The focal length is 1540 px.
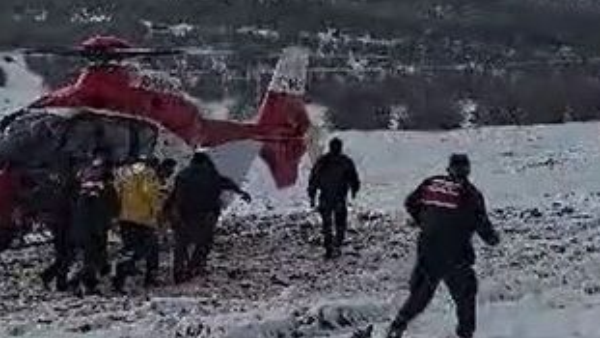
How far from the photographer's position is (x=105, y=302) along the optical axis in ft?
53.7

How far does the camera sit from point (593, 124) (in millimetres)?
51587

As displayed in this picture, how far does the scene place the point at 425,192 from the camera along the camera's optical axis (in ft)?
44.6

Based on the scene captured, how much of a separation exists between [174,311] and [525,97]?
53802 millimetres

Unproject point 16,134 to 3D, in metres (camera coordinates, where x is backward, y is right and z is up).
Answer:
(-19.24, -3.57, 0.43)

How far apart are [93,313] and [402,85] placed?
204 ft

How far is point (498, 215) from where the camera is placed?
78.9 feet

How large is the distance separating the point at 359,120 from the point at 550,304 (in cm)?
4802

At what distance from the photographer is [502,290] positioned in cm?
1666

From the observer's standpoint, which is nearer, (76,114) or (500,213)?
(76,114)

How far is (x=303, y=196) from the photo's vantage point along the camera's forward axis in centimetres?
3264

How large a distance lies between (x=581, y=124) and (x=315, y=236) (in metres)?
30.9

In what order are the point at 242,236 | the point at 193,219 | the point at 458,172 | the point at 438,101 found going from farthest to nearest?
the point at 438,101 → the point at 242,236 → the point at 193,219 → the point at 458,172

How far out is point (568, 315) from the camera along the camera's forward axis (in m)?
14.7

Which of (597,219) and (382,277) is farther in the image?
(597,219)

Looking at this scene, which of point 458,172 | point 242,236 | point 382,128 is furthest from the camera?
point 382,128

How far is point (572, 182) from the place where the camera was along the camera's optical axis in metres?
34.3

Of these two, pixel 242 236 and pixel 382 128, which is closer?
pixel 242 236

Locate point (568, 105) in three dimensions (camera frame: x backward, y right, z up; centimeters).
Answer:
(-6296, 1086, 259)

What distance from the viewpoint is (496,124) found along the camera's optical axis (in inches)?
2317

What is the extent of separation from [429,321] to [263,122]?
1043cm

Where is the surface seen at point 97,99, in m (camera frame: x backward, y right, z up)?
(-19.86, -2.63, 0.90)

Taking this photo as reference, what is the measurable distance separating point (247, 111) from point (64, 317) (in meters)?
44.5
